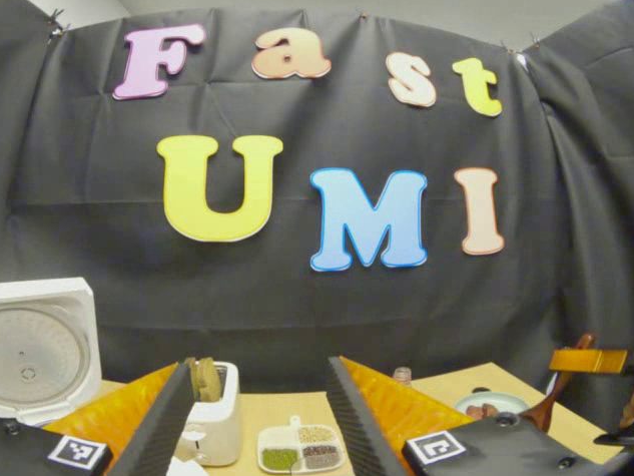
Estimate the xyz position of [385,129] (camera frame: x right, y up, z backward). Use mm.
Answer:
(230, 385, -956)

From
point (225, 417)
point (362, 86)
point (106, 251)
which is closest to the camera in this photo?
point (225, 417)

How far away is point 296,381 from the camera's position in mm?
908

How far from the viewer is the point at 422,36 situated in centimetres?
99.6

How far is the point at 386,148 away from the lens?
37.62 inches

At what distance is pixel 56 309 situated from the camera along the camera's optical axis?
31.9 centimetres

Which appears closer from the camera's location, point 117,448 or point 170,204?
point 117,448

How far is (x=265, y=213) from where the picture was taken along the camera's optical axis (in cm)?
88.2

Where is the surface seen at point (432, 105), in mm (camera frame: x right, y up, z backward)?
(426, 512, -988)

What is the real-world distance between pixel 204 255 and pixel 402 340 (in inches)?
26.82

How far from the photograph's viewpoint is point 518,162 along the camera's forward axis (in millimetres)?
1044

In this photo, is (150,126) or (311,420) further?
(150,126)

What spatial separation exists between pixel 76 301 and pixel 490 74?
1.548 metres

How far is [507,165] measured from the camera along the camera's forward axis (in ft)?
3.368

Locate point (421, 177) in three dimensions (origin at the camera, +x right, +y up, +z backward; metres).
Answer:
(0.338, 0.211, -0.968)

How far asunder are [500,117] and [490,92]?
12.2cm

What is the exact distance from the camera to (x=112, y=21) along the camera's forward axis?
77.1cm

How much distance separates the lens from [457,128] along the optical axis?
1000 mm

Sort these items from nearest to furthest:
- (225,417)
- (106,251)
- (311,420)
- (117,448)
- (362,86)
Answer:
(117,448), (225,417), (311,420), (106,251), (362,86)

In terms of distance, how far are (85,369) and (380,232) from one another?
0.835 meters

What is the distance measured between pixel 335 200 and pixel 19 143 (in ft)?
3.537

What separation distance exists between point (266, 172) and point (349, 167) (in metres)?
0.246
